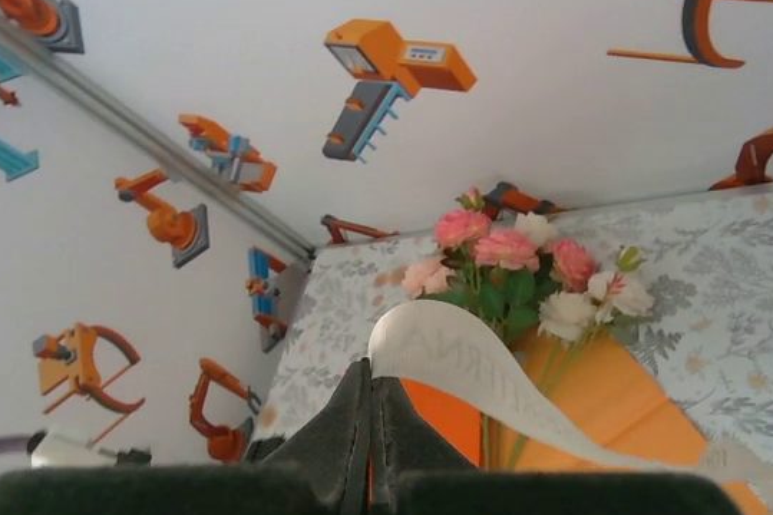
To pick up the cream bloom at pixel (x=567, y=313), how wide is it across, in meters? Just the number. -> 0.057
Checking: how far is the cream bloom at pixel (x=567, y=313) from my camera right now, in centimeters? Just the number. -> 64.1
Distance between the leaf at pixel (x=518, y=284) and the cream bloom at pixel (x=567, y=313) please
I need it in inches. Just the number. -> 2.5
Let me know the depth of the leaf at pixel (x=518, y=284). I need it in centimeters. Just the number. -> 65.0
